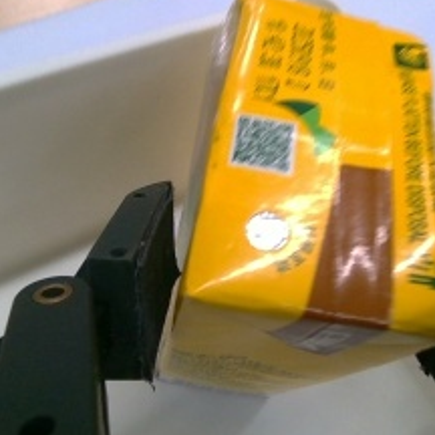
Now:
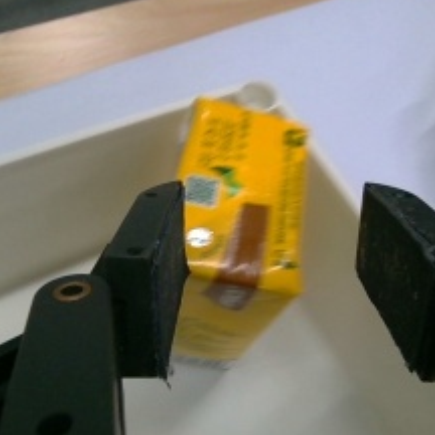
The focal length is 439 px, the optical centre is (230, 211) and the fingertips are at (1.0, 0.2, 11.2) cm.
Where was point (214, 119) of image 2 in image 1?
[276, 22]
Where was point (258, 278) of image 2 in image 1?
[386, 310]
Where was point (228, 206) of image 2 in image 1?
[314, 172]
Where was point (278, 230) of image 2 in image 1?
[410, 217]
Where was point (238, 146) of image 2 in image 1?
[321, 66]
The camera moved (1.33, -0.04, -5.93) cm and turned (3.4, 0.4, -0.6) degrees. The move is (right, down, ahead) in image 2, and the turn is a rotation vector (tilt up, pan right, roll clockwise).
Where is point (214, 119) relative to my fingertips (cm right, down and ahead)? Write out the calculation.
Same point in image 1: (276, 22)
Lens distortion: small
Without the rotation = (276, 22) rotated by (-3.4, -0.4, 0.6) degrees = (274, 53)
Shift in y = 53 - 119 = -66 px
Pixels from centre = 53 - 211 = -158 px
Depth = (focal length * move down - pixels from centre * move ahead) / shift = (439 * (-0.04) - (-158) * (-5.93)) / (-66) = (-17.56 - 936.94) / (-66) = -954.5 / (-66) = 14.5 cm
Right of the camera = (x - centre x) * depth / focal length = (214 - 230) * 14.5 / 439 = -0.5 cm
Down from the camera = (y - centre y) * depth / focal length = (119 - 211) * 14.5 / 439 = -3.0 cm
From the fingertips = (right, down, depth) - fingertips = (-0.5, -3.0, 14.5) - (1.0, 0.2, 11.2) = (-1.5, -3.2, 3.3) cm
Would the fingertips close on that exact spot? no
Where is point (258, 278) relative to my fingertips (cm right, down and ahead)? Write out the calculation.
Same point in image 1: (386, 310)
Lens distortion: small
Without the rotation = (386, 310) rotated by (-3.4, -0.4, 0.6) degrees = (384, 339)
Shift in x = 384 - 258 = 126 px
Pixels from centre = 384 - 230 = 154 px
Depth = (focal length * move right - pixels from centre * move ahead) / shift = (439 * 1.33 - 154 * (-5.93)) / 126 = (583.87 - (-913.22)) / 126 = 1497.09 / 126 = 11.9 cm
Right of the camera = (x - centre x) * depth / focal length = (258 - 230) * 11.9 / 439 = 0.8 cm
Down from the camera = (y - centre y) * depth / focal length = (278 - 211) * 11.9 / 439 = 1.8 cm
From the fingertips = (right, down, depth) - fingertips = (0.8, 1.8, 11.9) - (1.0, 0.2, 11.2) = (-0.2, 1.6, 0.7) cm
Would the fingertips close on that exact spot? maybe
